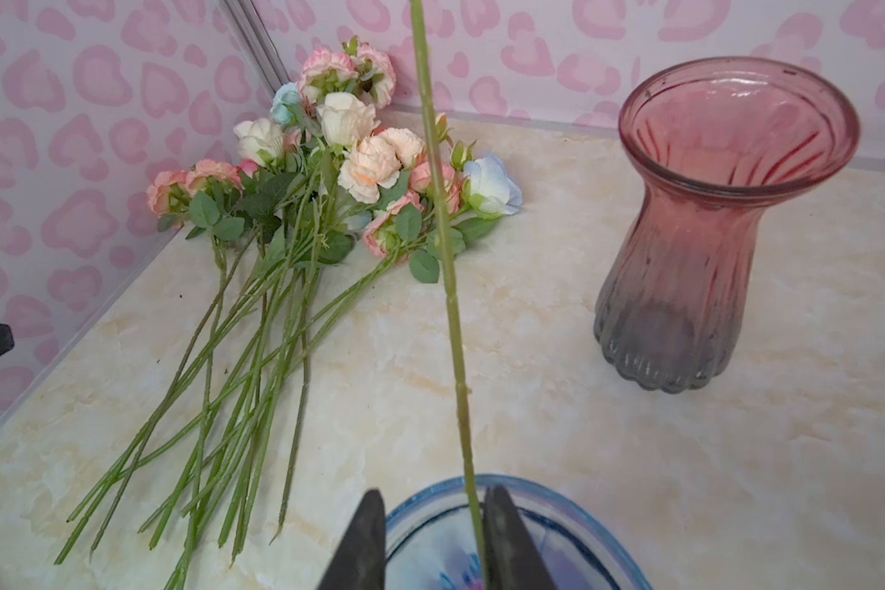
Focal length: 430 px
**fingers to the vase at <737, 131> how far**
10.0 inches in a straight line.

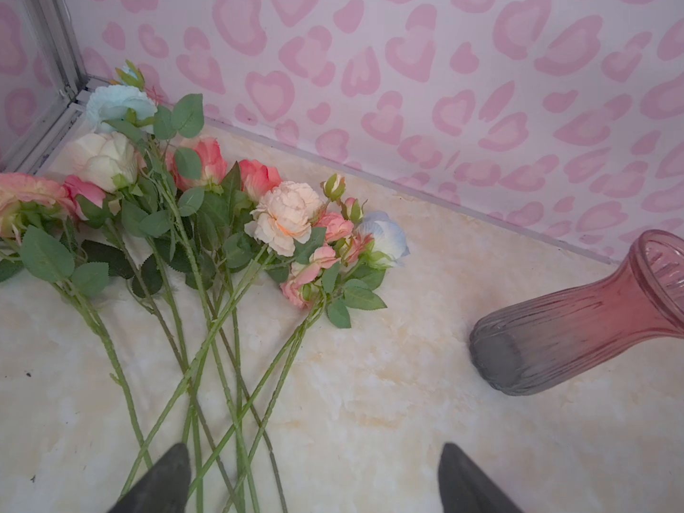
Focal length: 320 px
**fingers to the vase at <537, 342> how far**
13.9 inches in a straight line.

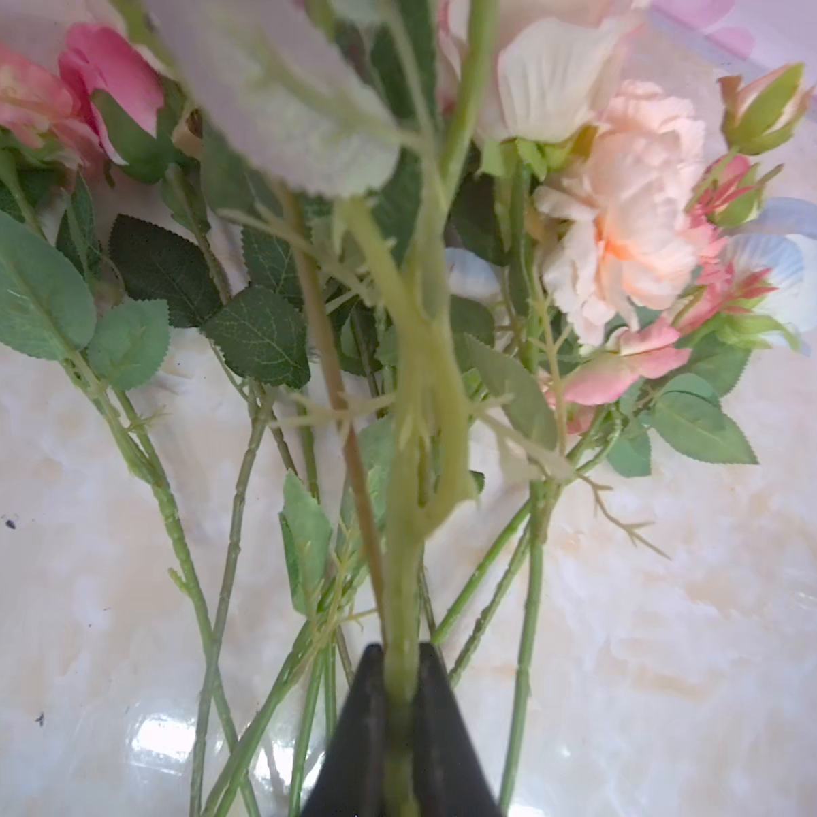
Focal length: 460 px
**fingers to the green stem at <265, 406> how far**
5.9 inches in a straight line.

